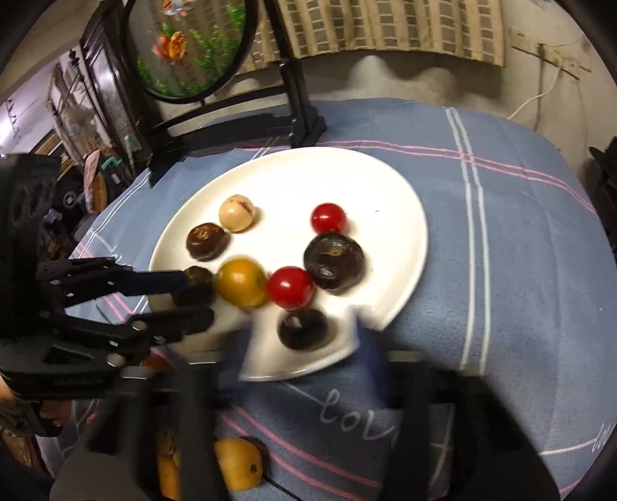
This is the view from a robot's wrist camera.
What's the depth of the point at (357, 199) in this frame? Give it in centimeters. 22.7
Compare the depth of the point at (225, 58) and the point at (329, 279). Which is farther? point at (225, 58)
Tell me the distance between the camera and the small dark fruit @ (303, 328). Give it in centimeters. 13.8
